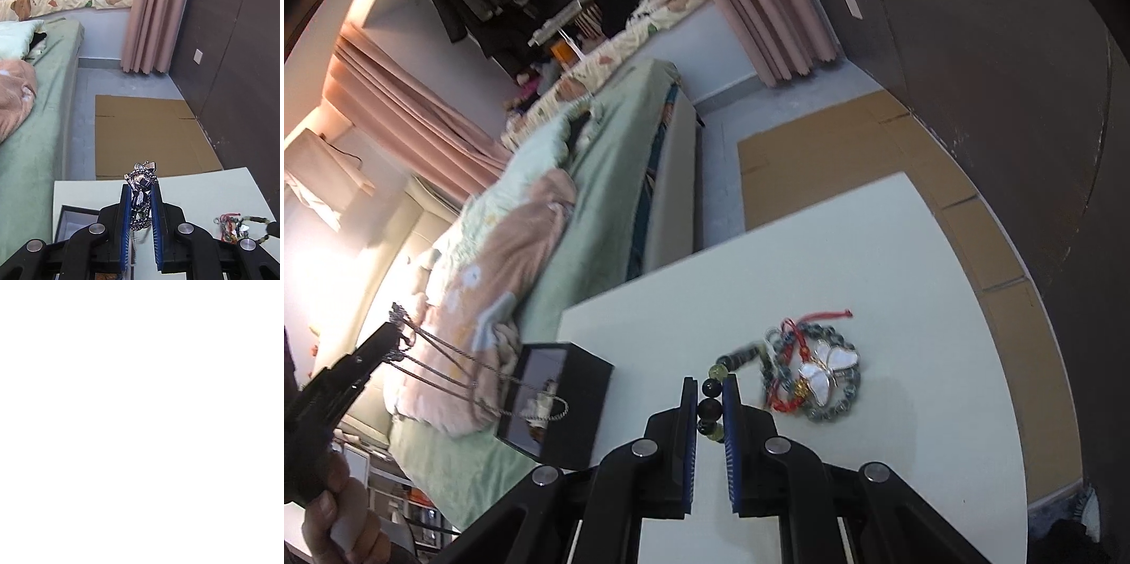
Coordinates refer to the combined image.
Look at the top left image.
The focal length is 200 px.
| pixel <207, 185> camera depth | 41.2 centimeters |
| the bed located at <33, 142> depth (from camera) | 42.0 centimeters |
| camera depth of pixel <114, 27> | 150.1 centimeters |
